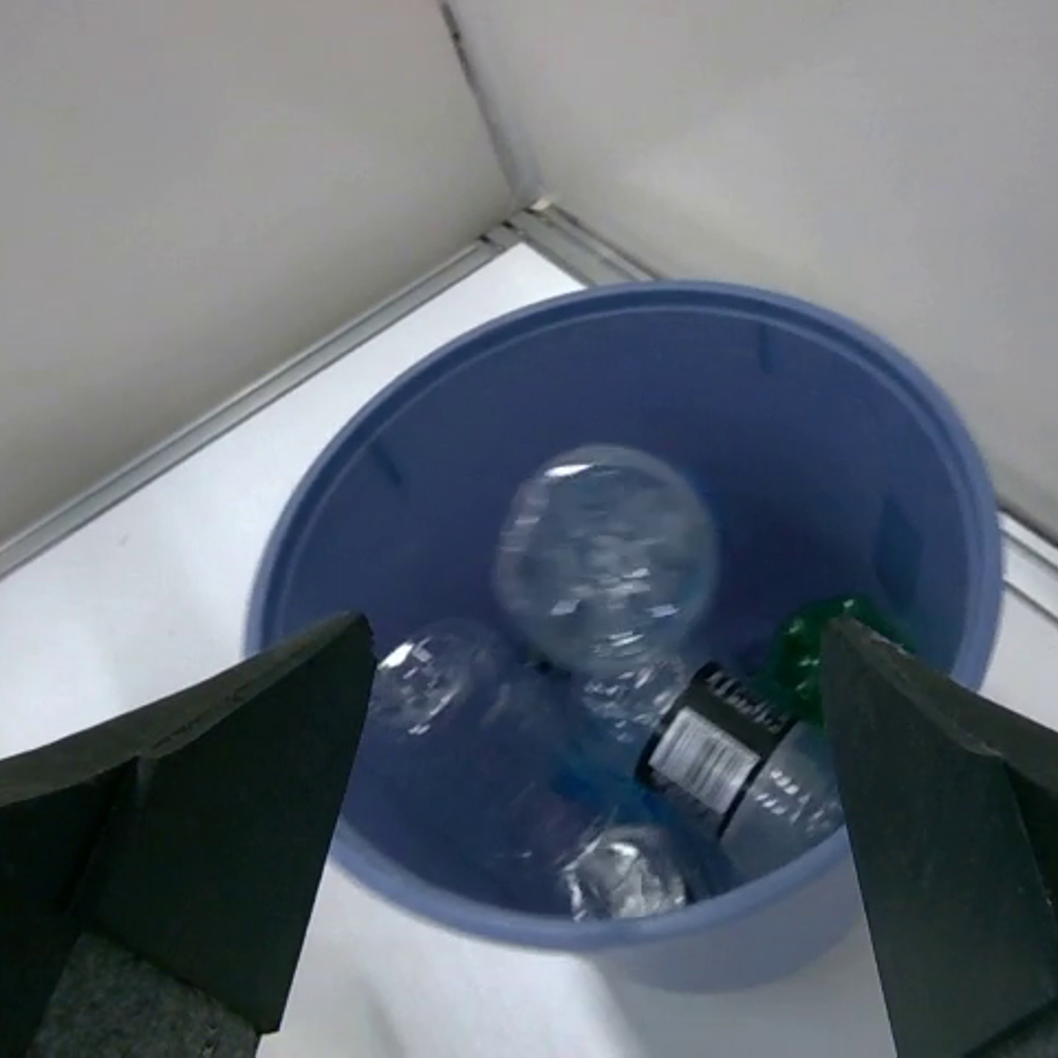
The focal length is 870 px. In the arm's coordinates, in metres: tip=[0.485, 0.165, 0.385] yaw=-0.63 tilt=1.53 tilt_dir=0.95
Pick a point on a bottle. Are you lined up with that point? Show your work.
Bottle: at (741, 765)
Going straight down, the gripper lands at: (746, 979)
Gap right in the image ≈ 0.014 m
Gap up in the image ≈ 0.046 m
Image right, in the arm's axes = (cos(yaw), sin(yaw)) = (cos(-0.63), sin(-0.63)) = (0.808, -0.589)
Image up, in the arm's axes = (-sin(yaw), cos(yaw)) = (0.589, 0.808)
Move = gap right × image right + gap up × image up = 0.014 × (0.808, -0.589) + 0.046 × (0.589, 0.808) = (0.038, 0.029) m
Target = tip + move = (0.485, 0.165) + (0.038, 0.029) = (0.523, 0.194) m
Length of the move = √(0.038² + 0.029²) = 0.048 m
Lined up (within 0.02 m)? 0.048 ≥ 0.02, so no
